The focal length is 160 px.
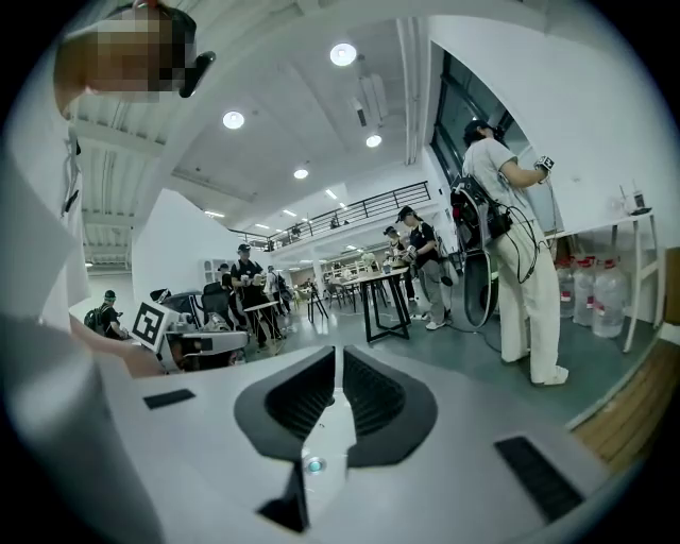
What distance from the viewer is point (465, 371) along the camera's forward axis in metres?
0.798

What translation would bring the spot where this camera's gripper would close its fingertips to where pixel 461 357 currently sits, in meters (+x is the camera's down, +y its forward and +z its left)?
(0.681, 0.849, -0.963)

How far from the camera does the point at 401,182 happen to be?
5.803 metres

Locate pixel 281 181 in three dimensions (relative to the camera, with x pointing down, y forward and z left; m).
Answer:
(-3.733, 6.382, 2.643)

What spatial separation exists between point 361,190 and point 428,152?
9.999 ft

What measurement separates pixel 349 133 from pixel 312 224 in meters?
4.127

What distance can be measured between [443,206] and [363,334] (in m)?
5.031

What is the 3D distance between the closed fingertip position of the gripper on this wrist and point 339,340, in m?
2.104

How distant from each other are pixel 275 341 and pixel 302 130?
603.5 cm

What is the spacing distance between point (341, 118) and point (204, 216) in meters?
5.015

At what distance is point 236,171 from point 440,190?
7561mm

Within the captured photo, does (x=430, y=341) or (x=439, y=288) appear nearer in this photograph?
(x=430, y=341)

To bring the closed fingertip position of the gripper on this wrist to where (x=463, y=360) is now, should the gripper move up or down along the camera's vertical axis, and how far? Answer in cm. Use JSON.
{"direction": "down", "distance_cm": 68.2}

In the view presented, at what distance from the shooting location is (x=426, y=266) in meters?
1.783

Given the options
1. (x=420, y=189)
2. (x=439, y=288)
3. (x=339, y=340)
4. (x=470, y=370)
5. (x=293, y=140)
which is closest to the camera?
(x=470, y=370)

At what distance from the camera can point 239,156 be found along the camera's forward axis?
449.2cm

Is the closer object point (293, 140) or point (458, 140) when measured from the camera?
point (458, 140)

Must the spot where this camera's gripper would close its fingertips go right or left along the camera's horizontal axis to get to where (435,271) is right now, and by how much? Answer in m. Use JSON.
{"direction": "right", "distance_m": 1.155}

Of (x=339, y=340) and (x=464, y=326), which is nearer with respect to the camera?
(x=464, y=326)

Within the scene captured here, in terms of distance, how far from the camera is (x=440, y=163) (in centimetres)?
419.9

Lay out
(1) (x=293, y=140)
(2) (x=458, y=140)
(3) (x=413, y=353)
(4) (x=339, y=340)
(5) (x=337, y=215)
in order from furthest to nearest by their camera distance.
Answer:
(5) (x=337, y=215), (1) (x=293, y=140), (2) (x=458, y=140), (4) (x=339, y=340), (3) (x=413, y=353)

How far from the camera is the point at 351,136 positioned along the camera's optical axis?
15.601ft

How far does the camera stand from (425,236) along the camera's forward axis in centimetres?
176.5

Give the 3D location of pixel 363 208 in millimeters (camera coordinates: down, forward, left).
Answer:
(-2301, 6298, -986)

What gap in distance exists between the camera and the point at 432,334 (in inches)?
58.74

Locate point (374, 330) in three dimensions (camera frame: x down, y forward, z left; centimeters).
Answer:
(90.6, 203.0, -46.9)

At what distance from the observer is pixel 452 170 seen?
3.768 m
